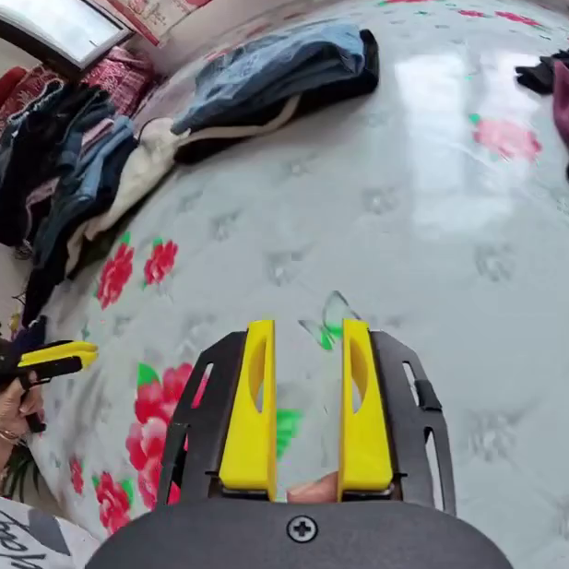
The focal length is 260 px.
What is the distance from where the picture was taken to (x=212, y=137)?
516 mm

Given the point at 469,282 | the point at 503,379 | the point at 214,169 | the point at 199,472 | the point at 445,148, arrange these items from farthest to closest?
the point at 214,169, the point at 445,148, the point at 469,282, the point at 503,379, the point at 199,472

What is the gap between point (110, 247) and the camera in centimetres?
62.1

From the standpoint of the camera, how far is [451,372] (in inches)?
7.13

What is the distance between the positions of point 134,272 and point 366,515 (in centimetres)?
56.3

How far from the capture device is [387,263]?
0.251 meters

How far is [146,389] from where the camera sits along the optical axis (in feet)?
1.079

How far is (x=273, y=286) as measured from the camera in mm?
303

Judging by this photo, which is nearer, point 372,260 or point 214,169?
point 372,260

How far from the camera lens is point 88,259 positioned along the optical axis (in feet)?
2.178

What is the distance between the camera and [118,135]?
1.962ft

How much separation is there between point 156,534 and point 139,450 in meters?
0.359

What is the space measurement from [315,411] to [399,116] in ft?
1.374

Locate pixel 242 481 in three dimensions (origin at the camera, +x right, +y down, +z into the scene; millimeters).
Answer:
(-11, 49, 53)

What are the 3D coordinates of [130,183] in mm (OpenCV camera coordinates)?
(-400, -277, 601)

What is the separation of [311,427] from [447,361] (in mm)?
136

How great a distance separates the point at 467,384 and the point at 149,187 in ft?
2.400

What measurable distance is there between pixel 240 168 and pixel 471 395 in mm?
472

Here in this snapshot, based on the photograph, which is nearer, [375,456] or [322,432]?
[375,456]

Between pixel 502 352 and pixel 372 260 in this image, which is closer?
pixel 502 352

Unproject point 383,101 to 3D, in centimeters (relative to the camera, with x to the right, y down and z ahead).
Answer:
(16.0, -31.0, 36.5)

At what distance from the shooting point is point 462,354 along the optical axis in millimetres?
184

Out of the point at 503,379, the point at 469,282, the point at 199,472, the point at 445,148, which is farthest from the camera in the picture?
the point at 445,148
